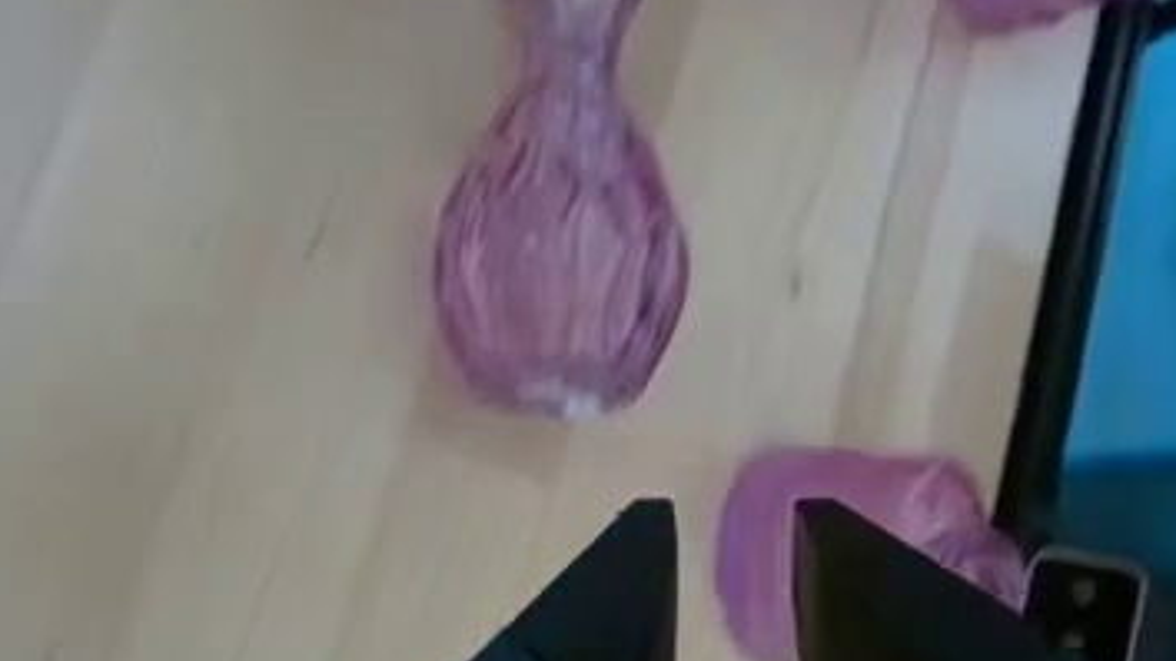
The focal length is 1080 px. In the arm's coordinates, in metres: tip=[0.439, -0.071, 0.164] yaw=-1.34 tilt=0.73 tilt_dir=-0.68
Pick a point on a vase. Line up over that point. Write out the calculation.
Vase: at (563, 257)
Going straight down, the gripper lands at: (252, 480)
Offset right in the picture ≈ 0.056 m
Offset up in the picture ≈ 0.051 m
Picture right, in the arm's axes = (cos(yaw), sin(yaw)) = (cos(-1.34), sin(-1.34)) = (0.229, -0.973)
Picture up, in the arm's axes = (-sin(yaw), cos(yaw)) = (0.973, 0.229)
Move = offset right × picture right + offset up × picture up = 0.056 × (0.229, -0.973) + 0.051 × (0.973, 0.229) = (0.062, -0.043) m
Goal = tip + move = (0.439, -0.071) + (0.062, -0.043) = (0.501, -0.114) m
Distance to move = √(0.062² + (-0.043)²) = 0.075 m
Already lined up (within 0.02 m)? 0.075 ≥ 0.02, so no
